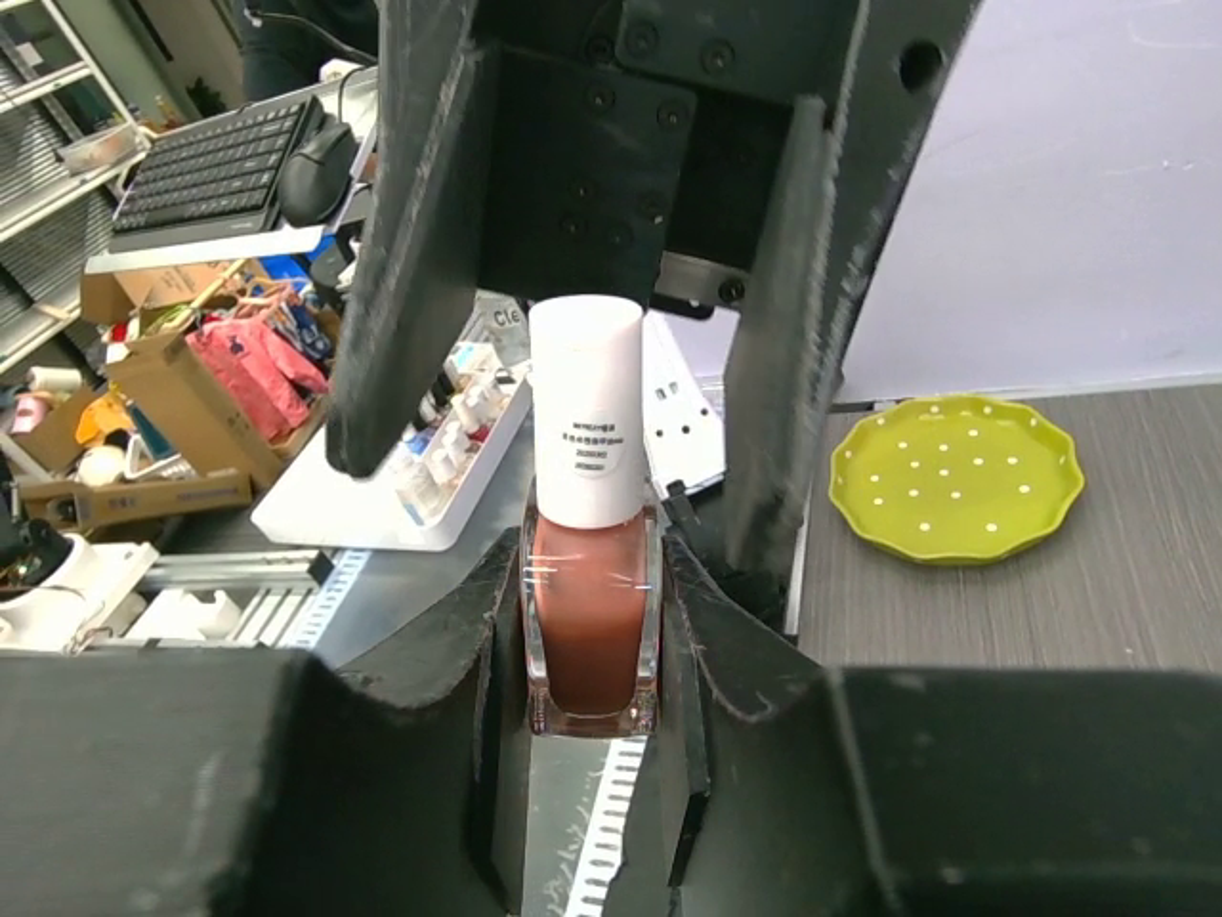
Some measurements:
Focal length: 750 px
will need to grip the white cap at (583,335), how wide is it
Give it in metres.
Close to 0.014 metres.
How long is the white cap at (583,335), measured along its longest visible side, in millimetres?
It's about 32 millimetres long.
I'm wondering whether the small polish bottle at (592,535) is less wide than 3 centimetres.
yes
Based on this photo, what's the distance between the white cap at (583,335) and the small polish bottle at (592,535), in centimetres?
~2.9 centimetres
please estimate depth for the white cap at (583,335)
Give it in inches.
It's 3.8 inches away.
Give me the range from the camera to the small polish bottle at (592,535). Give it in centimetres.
It's roughly 10.7 centimetres from the lens.
